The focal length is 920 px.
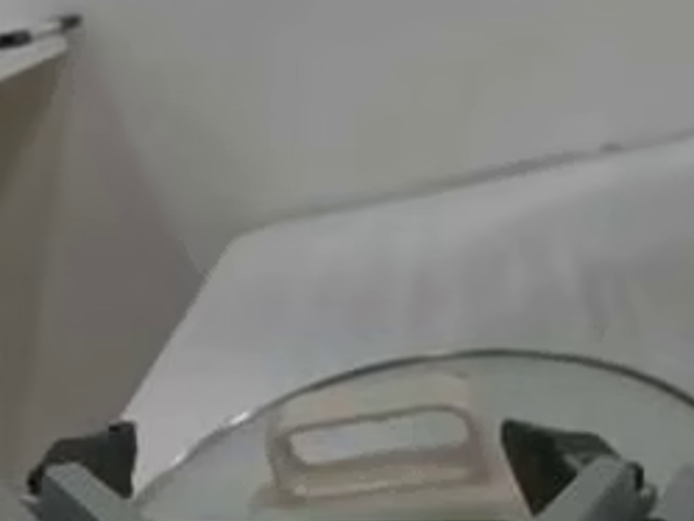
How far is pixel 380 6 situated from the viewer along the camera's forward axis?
73.2 cm

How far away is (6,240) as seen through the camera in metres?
0.836

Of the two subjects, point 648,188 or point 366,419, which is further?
point 648,188

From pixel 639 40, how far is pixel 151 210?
42.8cm

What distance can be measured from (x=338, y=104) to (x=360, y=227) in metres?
0.105

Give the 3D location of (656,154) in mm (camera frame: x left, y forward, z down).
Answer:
(-236, 730, -82)

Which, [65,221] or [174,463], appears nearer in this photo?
[174,463]

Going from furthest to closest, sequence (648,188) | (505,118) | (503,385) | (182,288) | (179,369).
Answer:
(182,288)
(505,118)
(648,188)
(179,369)
(503,385)

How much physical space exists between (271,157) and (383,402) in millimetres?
467

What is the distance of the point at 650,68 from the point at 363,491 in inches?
19.25

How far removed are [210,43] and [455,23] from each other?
20.0 centimetres

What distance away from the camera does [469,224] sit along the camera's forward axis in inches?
27.38

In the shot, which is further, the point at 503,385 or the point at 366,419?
the point at 503,385

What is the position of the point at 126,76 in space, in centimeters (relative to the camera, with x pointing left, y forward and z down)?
(19.0, 77.0, -15.7)

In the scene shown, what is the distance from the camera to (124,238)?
2.711 feet

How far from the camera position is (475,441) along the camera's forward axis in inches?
13.70

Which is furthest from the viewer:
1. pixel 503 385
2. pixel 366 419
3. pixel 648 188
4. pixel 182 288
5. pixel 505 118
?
pixel 182 288

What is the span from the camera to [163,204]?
81.2 centimetres

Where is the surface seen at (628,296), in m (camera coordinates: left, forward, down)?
(-0.155, 0.529, 0.020)

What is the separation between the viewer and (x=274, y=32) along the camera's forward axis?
2.448 ft

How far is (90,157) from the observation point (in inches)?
31.48

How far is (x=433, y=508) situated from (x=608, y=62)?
0.476 meters

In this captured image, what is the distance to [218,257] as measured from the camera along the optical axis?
0.827 metres
